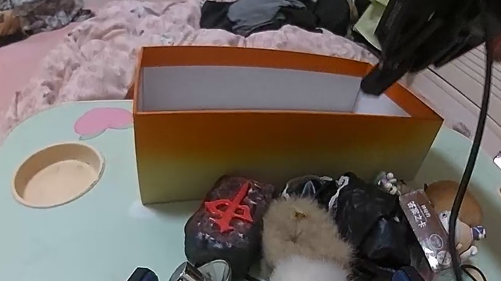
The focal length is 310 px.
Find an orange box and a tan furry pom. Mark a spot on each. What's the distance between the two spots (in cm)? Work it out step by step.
Orange box: at (276, 117), depth ≈ 18.2 cm
Tan furry pom: at (299, 227), depth ≈ 16.4 cm
Difference across the image ≈ 6.3 cm
Depth difference = 18.2 - 16.4 = 1.8 cm
Total distance = sqrt(difference across the image^2 + depth difference^2) = sqrt(6.3^2 + 1.8^2) = 6.6 cm
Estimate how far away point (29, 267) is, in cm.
13.5
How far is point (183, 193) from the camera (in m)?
0.199
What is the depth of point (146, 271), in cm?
10.2
